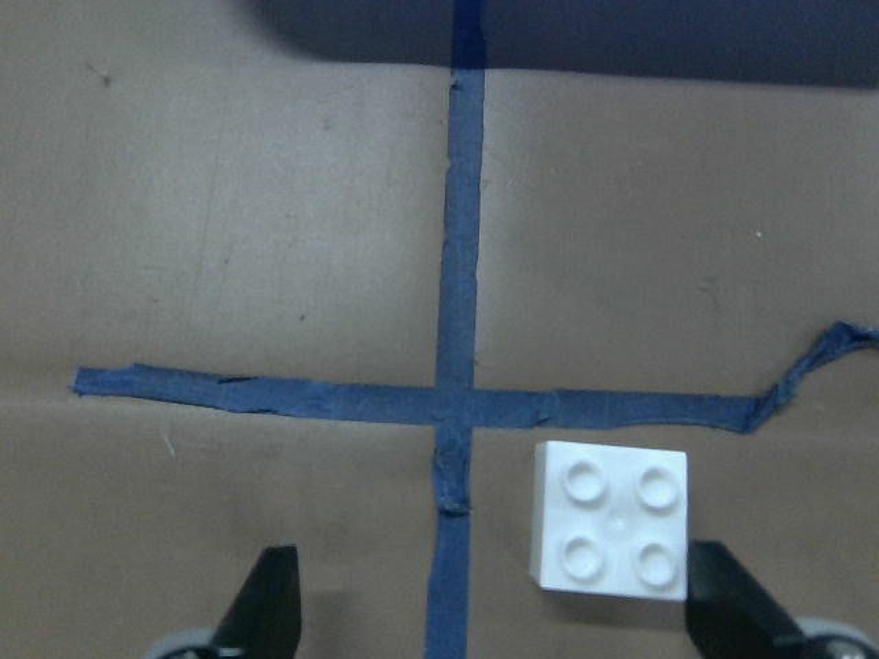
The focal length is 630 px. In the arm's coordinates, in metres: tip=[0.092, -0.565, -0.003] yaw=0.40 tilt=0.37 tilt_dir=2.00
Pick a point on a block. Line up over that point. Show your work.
Block: pixel (609, 532)
Going straight down, the gripper lands at: (490, 563)
Error right in the image ~ 0.026 m
Error up in the image ~ 0.007 m
Image right, in the arm's axes = (cos(yaw), sin(yaw)) = (cos(0.40), sin(0.40)) = (0.921, 0.389)
Image up, in the arm's axes = (-sin(yaw), cos(yaw)) = (-0.389, 0.921)
Move = error right * image right + error up * image up = 0.026 * (0.921, 0.389) + 0.007 * (-0.389, 0.921) = (0.021, 0.017) m
New position = tip + move = (0.092, -0.565) + (0.021, 0.017) = (0.113, -0.548) m
Length of the move = sqrt(0.021**2 + 0.017**2) = 0.027 m
Lined up to begin with (within 0.02 m)? 0.027 >= 0.02, so no
